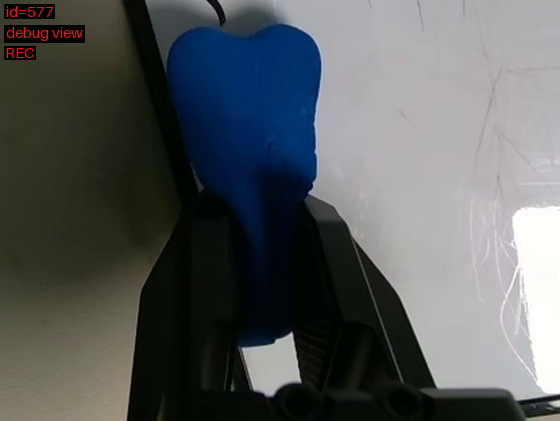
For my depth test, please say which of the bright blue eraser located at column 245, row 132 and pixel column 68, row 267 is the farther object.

Pixel column 68, row 267.

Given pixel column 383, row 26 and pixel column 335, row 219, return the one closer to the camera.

Pixel column 335, row 219.

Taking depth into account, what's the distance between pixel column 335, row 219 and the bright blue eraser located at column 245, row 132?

2.7 centimetres.

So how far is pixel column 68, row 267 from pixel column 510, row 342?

14.3 centimetres.

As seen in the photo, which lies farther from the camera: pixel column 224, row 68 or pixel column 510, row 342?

Pixel column 510, row 342.

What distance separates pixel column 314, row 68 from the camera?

12.0 centimetres.

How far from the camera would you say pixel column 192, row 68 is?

11.3 centimetres.

